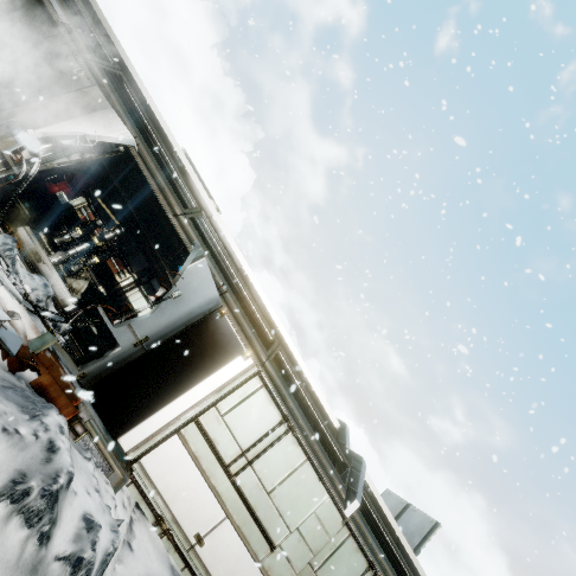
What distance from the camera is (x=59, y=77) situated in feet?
23.2

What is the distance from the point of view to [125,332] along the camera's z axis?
6.60 meters

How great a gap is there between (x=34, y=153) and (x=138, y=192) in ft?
24.8

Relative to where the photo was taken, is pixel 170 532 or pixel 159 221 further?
pixel 159 221

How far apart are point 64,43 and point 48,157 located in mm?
2225

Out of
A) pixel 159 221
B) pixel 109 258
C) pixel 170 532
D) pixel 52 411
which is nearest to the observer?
pixel 52 411

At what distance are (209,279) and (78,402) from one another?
9.01ft

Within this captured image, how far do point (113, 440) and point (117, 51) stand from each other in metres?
9.69

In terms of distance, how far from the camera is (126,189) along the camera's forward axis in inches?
541

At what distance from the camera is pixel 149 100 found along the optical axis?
10467 millimetres

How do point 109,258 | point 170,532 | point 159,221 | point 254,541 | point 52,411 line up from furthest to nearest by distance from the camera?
1. point 109,258
2. point 159,221
3. point 254,541
4. point 170,532
5. point 52,411

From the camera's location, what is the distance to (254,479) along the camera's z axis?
7.54 m

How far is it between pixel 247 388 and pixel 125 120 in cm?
598

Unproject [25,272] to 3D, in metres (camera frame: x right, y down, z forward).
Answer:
(-4.70, -0.32, 7.00)

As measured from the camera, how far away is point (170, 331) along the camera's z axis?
23.5 feet

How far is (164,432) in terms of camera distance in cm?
718

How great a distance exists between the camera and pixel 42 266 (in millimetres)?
12112

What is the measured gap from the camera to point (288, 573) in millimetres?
7626

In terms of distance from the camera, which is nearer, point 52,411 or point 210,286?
point 52,411

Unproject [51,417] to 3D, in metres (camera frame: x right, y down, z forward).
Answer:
(-2.37, 1.28, 4.02)

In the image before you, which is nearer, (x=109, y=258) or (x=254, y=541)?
(x=254, y=541)

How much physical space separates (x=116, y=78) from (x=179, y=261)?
22.0 feet

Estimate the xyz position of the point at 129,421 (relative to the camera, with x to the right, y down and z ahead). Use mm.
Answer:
(-2779, 2313, 6997)
